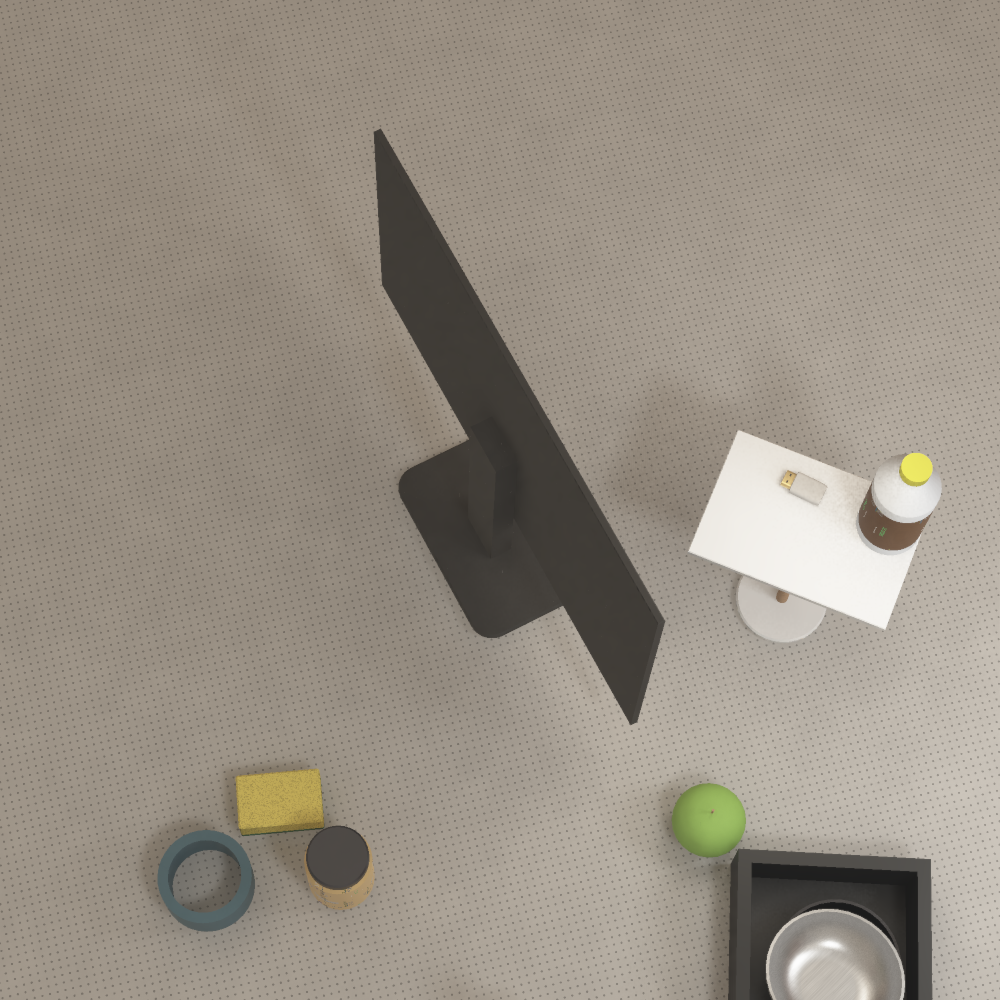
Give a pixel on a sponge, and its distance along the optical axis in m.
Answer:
(279, 802), 2.630 m

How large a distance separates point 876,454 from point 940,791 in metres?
0.39

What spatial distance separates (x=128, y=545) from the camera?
276.4cm

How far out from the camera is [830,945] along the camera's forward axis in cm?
260.0

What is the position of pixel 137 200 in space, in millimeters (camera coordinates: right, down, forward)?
(-423, -350, 2911)

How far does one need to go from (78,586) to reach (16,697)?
14.0 cm

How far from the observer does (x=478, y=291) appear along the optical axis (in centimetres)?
288.0

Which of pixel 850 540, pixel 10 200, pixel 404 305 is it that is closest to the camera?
pixel 850 540

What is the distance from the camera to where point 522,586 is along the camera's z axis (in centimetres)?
274.7

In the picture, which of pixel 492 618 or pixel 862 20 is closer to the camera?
pixel 492 618

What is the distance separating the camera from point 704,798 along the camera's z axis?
8.558 ft

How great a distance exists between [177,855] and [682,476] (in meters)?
0.70

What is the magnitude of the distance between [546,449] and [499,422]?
0.16 m

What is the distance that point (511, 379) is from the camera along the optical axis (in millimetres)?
2369

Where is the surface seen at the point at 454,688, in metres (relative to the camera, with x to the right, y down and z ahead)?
(-0.050, 0.205, 2.716)

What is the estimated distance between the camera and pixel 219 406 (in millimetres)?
2824

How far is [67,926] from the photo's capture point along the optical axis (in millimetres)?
2617

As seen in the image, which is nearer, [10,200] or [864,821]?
[864,821]
